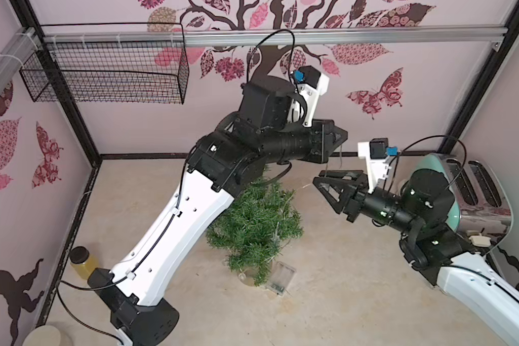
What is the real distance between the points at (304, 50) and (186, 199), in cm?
70.7
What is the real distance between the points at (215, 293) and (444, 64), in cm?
90.5
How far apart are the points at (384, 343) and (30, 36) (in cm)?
110.9
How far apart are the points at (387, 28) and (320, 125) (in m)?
0.575
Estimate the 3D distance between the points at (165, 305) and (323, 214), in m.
0.660
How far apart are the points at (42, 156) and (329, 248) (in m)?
0.821
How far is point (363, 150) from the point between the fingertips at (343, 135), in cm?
4.4
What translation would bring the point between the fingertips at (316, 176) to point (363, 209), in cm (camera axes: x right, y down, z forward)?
7.5, 6.2, -5.0
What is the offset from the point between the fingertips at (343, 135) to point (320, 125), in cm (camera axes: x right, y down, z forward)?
-5.7, 0.0, -9.5
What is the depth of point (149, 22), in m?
0.935
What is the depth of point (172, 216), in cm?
46.8
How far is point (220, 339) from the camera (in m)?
0.862
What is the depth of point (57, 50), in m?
0.942
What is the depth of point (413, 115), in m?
1.188
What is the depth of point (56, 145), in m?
1.054
